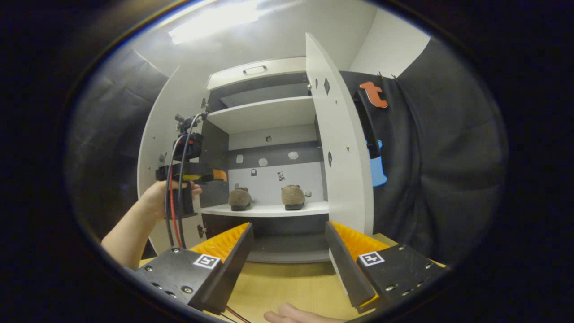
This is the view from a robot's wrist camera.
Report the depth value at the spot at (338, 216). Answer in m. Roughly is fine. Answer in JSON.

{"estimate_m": 0.29}

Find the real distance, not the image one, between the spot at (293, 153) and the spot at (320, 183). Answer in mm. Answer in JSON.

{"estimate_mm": 219}

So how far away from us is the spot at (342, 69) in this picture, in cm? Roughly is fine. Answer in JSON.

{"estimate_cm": 173}

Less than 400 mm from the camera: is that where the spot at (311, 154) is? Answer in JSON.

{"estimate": false}

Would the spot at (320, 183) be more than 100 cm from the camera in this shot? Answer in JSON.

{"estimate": false}

